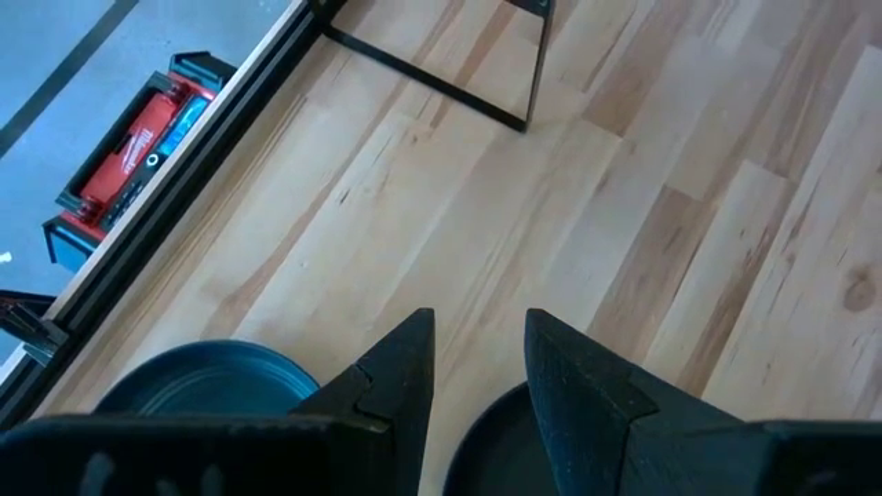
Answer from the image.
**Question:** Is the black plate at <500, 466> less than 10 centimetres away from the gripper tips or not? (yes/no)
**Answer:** No.

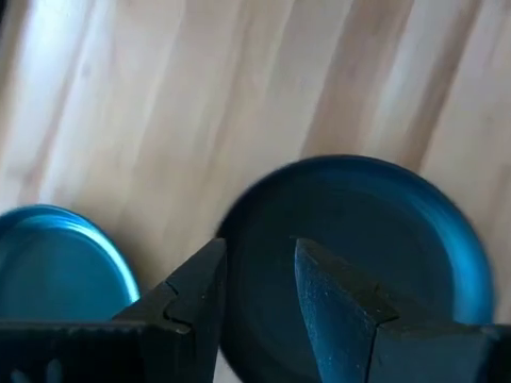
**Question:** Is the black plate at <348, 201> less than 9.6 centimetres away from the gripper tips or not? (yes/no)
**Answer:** No.

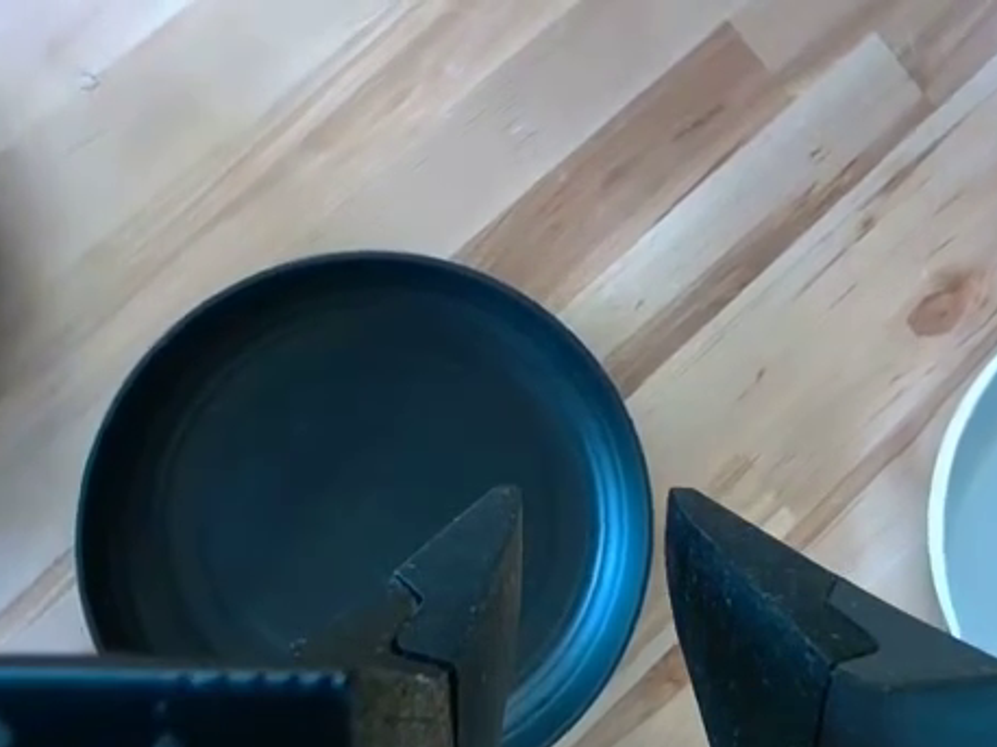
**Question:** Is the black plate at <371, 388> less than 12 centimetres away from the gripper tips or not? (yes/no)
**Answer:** No.

